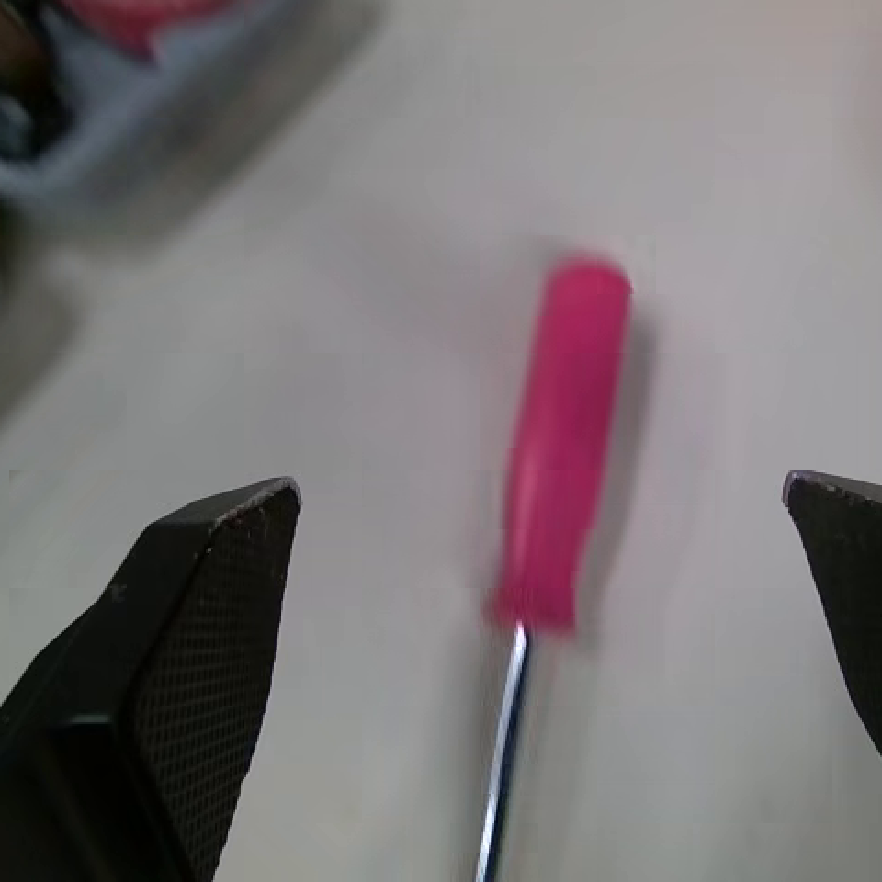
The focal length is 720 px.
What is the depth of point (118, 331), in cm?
16.1
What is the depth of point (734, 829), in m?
0.136
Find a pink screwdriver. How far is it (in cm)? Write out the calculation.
Position in the image: (566, 412)
Opposite edges: (502, 564), (576, 578)
Span in pixels = √((576 − 502)² + (578 − 564)²) = 75 px
True span ≈ 1.6 cm
Depth = focal length × true span ÷ span in pixels = 720 × 1.6 ÷ 75 = 15.4 cm
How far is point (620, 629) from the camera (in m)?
0.154
